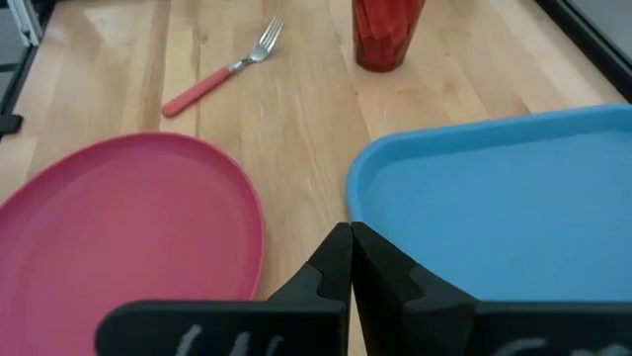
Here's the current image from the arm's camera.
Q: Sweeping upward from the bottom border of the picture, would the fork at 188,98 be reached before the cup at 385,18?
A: yes
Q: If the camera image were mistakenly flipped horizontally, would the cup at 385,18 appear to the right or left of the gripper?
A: left
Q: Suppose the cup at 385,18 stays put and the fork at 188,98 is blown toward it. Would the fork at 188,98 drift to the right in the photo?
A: yes
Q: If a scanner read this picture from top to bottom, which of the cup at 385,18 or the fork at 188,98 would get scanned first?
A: the cup
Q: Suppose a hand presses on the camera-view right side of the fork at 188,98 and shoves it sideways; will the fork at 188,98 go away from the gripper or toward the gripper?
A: away from the gripper
